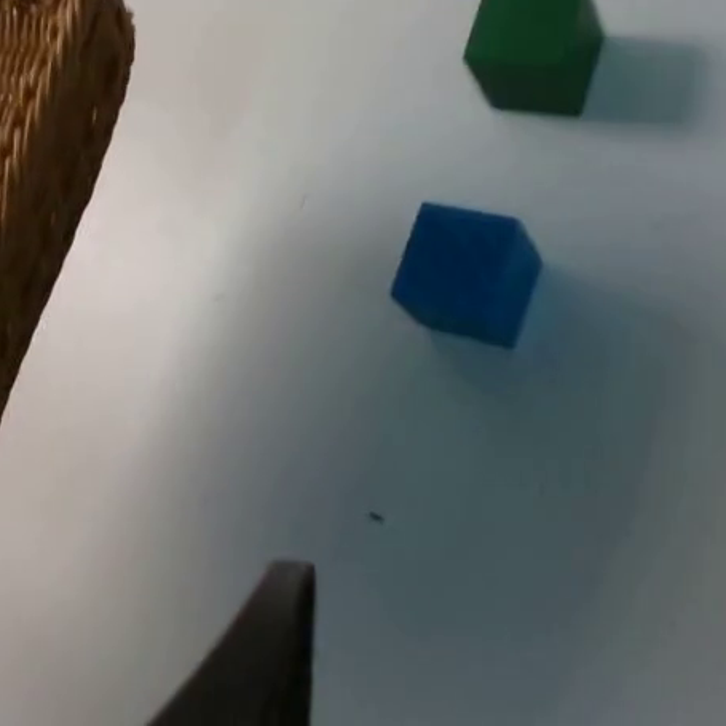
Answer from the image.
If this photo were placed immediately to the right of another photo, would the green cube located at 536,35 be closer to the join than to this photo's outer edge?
no

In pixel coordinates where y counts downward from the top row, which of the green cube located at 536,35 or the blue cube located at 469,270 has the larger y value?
the blue cube

